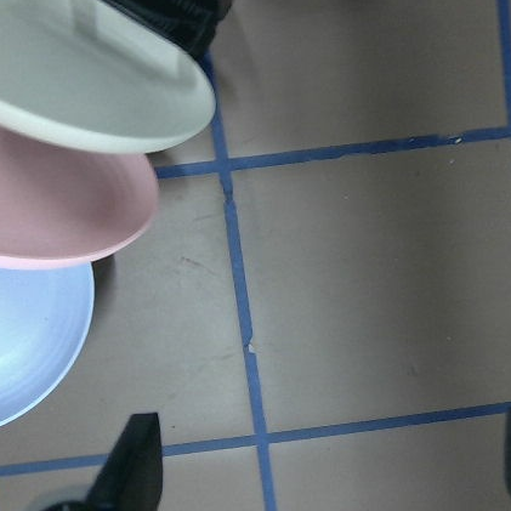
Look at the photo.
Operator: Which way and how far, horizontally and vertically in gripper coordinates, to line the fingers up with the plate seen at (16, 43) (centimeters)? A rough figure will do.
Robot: 18 to the left, 14 up
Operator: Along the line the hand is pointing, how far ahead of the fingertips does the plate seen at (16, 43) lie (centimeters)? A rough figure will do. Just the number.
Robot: 20
